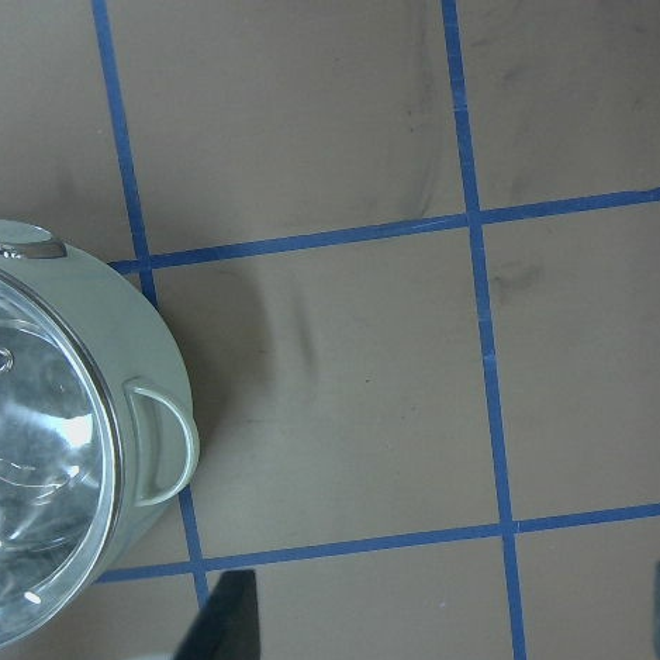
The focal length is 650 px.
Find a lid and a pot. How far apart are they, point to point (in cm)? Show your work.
Lid: at (31, 436), depth ≈ 44.3 cm
Pot: at (72, 429), depth ≈ 44.4 cm
Offset across the image ≈ 2.8 cm
Depth offset = 44.4 - 44.3 = 0.1 cm
Distance = √(offset across the image² + depth offset²) = √(2.8² + 0.1²) = 2.8 cm
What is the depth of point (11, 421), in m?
0.437
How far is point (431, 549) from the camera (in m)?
0.507
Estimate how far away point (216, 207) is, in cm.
46.9
